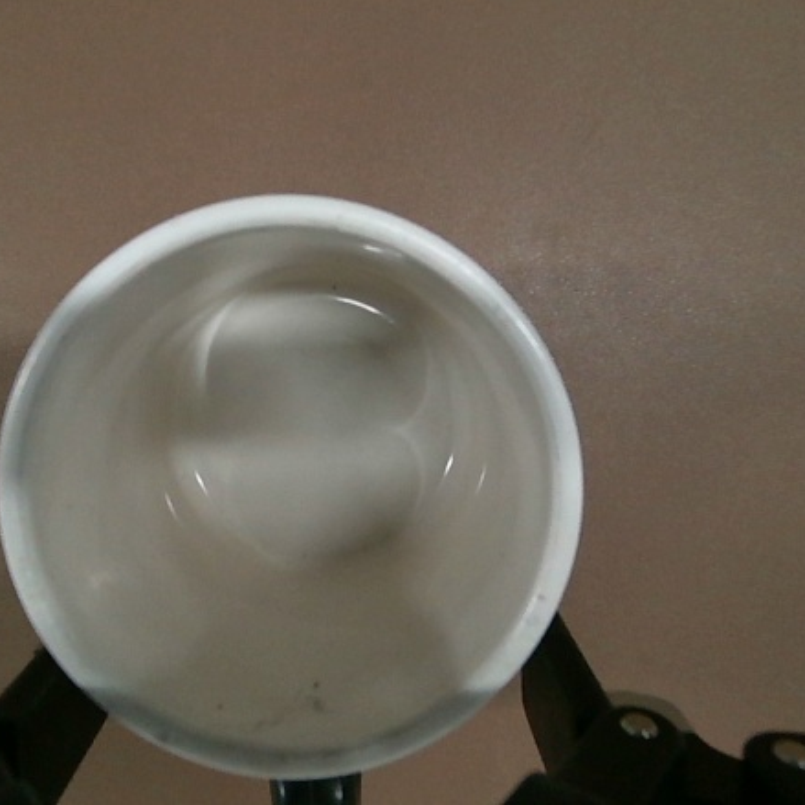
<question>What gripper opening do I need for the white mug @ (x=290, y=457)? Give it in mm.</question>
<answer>Around 98 millimeters across.</answer>
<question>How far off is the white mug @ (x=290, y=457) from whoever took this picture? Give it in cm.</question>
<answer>About 19.6 centimeters.</answer>
